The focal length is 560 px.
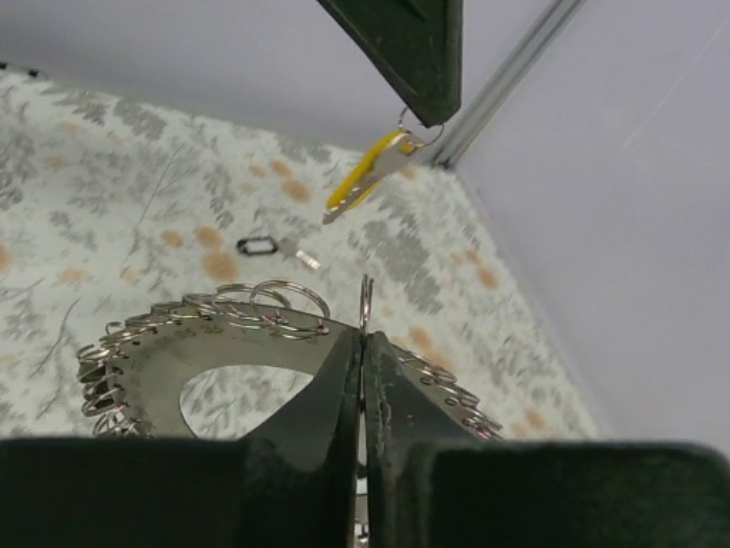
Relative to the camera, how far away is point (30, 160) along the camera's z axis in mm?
522

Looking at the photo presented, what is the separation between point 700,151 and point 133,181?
64.6 centimetres

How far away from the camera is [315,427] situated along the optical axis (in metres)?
0.084

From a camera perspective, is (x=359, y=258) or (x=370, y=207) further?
(x=370, y=207)

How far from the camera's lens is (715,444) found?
62.8cm

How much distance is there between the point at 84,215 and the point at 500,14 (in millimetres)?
626

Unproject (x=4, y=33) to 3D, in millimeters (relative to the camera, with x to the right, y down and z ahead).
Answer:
(-399, -267, 612)

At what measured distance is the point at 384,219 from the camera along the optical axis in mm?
761

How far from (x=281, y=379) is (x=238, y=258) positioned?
142 millimetres

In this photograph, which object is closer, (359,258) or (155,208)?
(155,208)

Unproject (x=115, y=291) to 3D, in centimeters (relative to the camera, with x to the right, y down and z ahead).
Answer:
(-21.5, 1.5, 48.1)

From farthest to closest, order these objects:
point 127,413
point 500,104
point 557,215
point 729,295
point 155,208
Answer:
point 500,104 > point 557,215 > point 729,295 > point 155,208 > point 127,413

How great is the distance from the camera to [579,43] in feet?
2.613

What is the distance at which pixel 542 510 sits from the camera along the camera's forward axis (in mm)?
32

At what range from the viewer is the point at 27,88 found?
22.64 inches

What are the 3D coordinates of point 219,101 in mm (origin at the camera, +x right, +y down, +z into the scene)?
(-200, -237, 766)

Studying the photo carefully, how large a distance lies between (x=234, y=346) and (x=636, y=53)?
2.500 ft

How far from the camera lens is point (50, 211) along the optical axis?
49.8 centimetres

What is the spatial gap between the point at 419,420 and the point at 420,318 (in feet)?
1.921

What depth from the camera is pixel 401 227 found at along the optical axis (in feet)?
2.533

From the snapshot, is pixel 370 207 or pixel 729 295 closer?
pixel 729 295

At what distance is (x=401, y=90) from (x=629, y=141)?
63.3 cm

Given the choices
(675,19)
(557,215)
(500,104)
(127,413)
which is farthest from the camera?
(500,104)
